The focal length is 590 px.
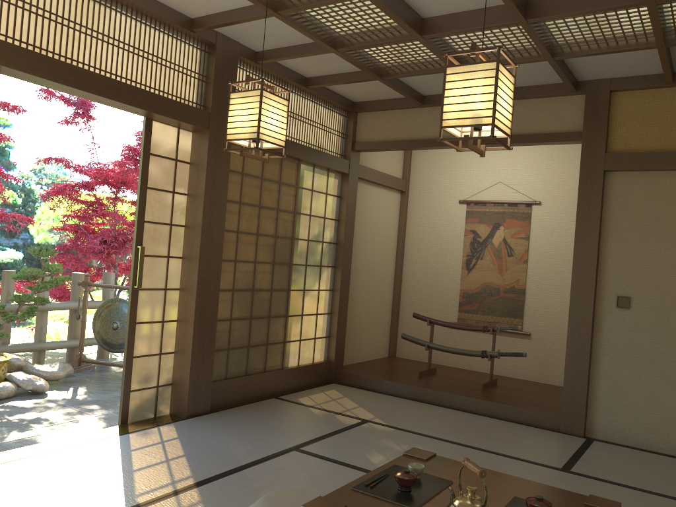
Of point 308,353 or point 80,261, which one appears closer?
point 308,353

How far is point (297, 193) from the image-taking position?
18.5 ft

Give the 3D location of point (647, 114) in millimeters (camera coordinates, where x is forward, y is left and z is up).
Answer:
(4775, -2528, 1133)

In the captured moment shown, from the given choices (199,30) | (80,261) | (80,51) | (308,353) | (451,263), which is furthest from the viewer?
(80,261)

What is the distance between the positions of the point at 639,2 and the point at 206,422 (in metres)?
3.98

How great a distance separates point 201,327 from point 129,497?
67.0 inches

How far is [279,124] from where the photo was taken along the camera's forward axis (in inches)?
117

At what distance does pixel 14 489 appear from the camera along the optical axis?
3.00 metres

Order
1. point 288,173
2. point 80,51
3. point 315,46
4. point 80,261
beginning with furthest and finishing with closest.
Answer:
point 80,261
point 288,173
point 315,46
point 80,51

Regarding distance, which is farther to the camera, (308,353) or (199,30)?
(308,353)

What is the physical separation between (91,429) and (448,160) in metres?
4.90

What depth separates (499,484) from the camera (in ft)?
8.78

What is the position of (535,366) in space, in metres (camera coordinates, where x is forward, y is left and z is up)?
(6.48, -2.18, -1.24)

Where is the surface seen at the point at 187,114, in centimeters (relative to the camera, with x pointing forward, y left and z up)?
(433, 111, 103)

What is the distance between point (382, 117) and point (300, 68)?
1207mm

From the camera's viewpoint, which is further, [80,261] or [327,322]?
[80,261]

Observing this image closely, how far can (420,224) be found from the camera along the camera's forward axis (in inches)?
288

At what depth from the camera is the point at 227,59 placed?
182 inches

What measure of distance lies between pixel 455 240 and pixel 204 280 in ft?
11.5

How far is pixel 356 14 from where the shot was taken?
3913 mm

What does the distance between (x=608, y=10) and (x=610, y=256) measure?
7.03 ft

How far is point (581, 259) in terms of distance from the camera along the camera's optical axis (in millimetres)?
4924

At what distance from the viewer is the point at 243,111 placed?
2901 mm
